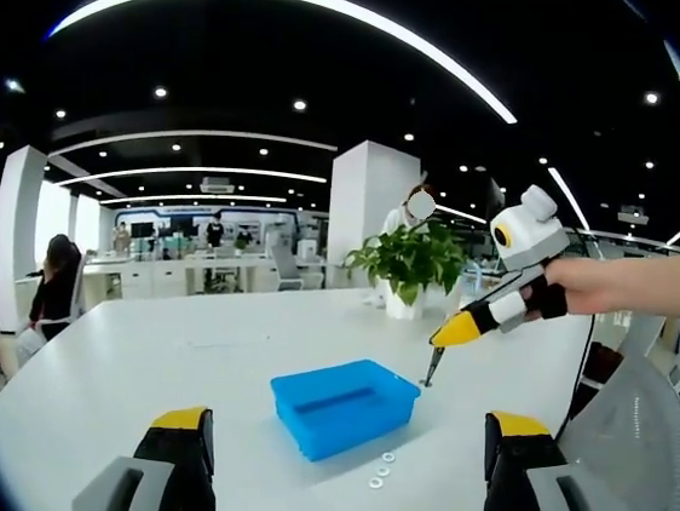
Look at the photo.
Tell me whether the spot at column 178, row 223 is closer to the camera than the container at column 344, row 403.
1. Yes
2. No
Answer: 2
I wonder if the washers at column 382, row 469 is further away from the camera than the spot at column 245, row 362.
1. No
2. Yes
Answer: 1
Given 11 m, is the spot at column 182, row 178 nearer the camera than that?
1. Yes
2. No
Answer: 1
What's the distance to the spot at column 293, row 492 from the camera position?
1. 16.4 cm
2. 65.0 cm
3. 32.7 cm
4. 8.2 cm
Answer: 1
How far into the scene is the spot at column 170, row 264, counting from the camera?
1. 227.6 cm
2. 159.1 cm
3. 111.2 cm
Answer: 1
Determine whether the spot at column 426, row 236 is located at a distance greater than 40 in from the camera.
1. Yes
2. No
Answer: 2
